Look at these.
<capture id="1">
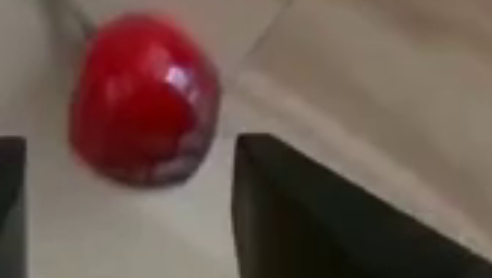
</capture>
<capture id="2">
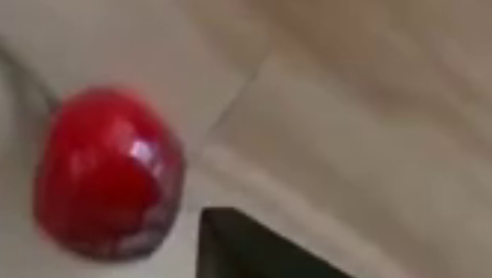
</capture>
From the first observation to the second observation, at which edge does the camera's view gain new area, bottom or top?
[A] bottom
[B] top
[B]
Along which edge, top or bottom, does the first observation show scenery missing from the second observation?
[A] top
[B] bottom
[B]
